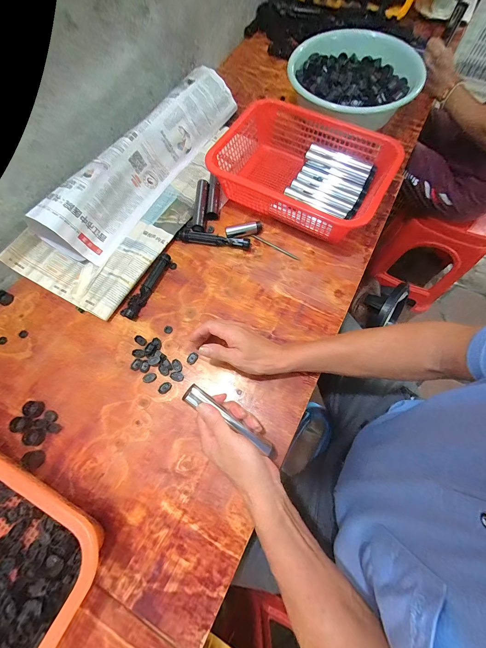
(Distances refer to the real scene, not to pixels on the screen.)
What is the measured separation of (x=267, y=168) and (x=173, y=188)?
0.222 metres

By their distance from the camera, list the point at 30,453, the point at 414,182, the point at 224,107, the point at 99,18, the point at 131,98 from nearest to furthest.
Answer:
the point at 30,453
the point at 99,18
the point at 131,98
the point at 224,107
the point at 414,182

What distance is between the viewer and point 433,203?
76.6cm

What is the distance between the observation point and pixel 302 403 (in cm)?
42.0

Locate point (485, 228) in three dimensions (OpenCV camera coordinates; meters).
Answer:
(0.750, -0.294, 0.797)

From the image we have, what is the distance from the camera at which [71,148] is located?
0.498m

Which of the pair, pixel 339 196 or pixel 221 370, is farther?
pixel 339 196

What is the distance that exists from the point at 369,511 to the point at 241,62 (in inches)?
42.72

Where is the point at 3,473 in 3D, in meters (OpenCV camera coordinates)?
(-0.296, 0.185, 0.318)

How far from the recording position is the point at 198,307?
1.594 feet

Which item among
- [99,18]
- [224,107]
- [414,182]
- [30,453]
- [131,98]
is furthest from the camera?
[414,182]

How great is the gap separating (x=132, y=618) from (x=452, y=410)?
467 millimetres

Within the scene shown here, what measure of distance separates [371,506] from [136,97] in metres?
0.850

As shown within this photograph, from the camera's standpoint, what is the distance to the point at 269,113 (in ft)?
1.869

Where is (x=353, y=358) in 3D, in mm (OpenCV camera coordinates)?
(162, 50, 379)

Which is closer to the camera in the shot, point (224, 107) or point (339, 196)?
point (339, 196)

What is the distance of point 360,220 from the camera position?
0.440 m

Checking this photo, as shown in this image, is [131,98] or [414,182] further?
[414,182]

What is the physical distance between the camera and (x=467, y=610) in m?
0.170

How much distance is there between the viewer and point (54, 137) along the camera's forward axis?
0.466 meters

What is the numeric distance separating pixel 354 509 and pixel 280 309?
0.313m

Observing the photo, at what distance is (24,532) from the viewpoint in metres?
0.360

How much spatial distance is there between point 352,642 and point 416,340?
333mm
